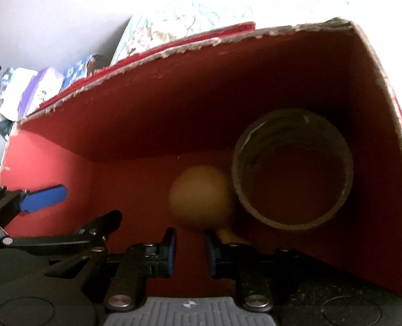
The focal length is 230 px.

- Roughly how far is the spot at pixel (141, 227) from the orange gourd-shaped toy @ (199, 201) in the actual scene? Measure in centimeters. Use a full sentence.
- The 3D distance between the spot at pixel (141, 227) and the orange gourd-shaped toy @ (199, 201) comes to 10 cm.
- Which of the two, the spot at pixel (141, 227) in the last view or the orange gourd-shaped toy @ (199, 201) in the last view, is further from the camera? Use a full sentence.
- Between the spot at pixel (141, 227) in the last view and the orange gourd-shaped toy @ (199, 201) in the last view, the greater distance from the camera belongs to the spot at pixel (141, 227) in the last view.
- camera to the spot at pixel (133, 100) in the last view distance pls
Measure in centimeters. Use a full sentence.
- From where the picture was taken, the spot at pixel (133, 100) in the last view is about 15 cm away.
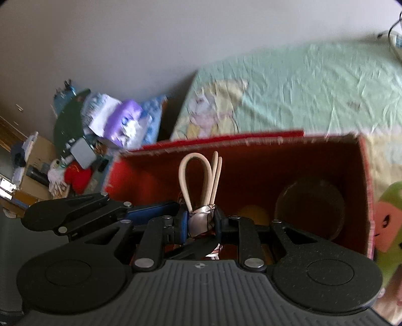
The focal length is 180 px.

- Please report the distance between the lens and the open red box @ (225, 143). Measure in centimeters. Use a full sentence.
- The camera is separated from the open red box @ (225, 143) by 16 cm.
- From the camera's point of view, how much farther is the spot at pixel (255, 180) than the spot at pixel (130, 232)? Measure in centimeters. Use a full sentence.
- How much farther the spot at pixel (255, 180) is than the spot at pixel (130, 232) from the camera: 13 cm.
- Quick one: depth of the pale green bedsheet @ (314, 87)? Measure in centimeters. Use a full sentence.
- The depth at the pale green bedsheet @ (314, 87) is 29 cm.
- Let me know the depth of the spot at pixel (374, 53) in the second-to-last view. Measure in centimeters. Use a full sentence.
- The spot at pixel (374, 53) in the second-to-last view appears at a camera distance of 7 cm.
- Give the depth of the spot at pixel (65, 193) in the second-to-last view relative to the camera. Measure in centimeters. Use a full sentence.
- The camera's distance to the spot at pixel (65, 193) in the second-to-last view comes out to 21 cm.
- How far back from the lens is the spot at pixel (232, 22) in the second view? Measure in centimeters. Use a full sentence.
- The picture puts the spot at pixel (232, 22) in the second view at a depth of 35 cm.
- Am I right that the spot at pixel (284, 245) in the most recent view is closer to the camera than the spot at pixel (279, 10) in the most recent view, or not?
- yep
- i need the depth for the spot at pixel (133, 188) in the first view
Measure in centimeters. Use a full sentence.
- In camera coordinates, the spot at pixel (133, 188) in the first view has a depth of 24 cm.
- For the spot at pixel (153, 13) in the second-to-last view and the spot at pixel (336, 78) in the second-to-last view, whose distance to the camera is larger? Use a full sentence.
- Seen from the camera, of the spot at pixel (153, 13) in the second-to-last view and the spot at pixel (336, 78) in the second-to-last view the further one is the spot at pixel (153, 13) in the second-to-last view.
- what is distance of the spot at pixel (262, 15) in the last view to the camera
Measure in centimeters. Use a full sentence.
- The spot at pixel (262, 15) in the last view is at a depth of 32 cm.
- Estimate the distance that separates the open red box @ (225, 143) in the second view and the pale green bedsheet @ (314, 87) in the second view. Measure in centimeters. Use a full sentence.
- Measured point to point, the open red box @ (225, 143) in the second view and the pale green bedsheet @ (314, 87) in the second view are 26 cm apart.
